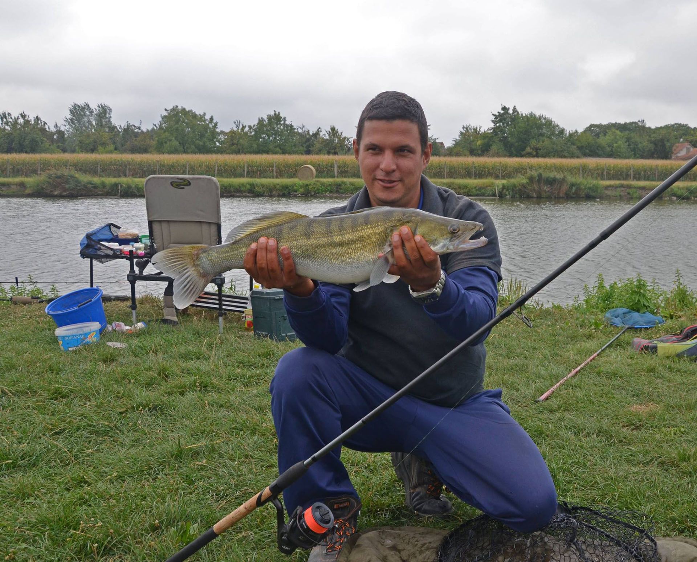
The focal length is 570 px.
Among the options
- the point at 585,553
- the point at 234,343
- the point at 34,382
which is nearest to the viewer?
the point at 585,553

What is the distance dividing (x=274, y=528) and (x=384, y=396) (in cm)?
74

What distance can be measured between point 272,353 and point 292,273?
2950mm

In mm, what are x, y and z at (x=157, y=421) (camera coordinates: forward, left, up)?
(3484, 1162, -856)

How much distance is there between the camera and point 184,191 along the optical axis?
6.45 meters

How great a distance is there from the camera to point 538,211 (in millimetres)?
24156

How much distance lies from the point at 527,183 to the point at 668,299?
2635 centimetres

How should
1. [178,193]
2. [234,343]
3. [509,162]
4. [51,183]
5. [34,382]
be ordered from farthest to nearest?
[509,162] → [51,183] → [178,193] → [234,343] → [34,382]

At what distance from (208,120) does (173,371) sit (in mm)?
61319

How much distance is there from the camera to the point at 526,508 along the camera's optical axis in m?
1.97

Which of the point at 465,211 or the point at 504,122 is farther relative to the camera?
the point at 504,122

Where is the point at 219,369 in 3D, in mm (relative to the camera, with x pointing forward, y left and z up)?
(4441, 1005, -685)

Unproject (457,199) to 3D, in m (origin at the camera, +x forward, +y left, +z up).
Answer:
(2.57, -0.49, 0.37)

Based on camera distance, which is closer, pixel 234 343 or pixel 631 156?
pixel 234 343

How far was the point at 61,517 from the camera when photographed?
2.40 meters

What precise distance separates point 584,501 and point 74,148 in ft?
285

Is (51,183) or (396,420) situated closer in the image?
(396,420)

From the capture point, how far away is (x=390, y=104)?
242 cm

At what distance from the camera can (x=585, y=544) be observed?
2.10 meters

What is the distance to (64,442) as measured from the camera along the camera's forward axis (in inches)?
125

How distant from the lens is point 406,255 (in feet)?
6.47

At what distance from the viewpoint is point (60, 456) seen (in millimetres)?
3016

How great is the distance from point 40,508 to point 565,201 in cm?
3147
